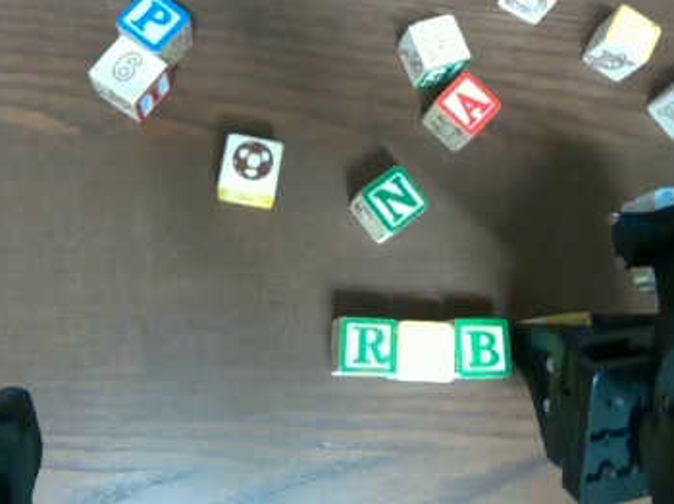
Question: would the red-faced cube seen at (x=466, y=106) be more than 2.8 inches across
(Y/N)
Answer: N.

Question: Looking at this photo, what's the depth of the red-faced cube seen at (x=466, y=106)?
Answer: Approx. 14.1 inches.

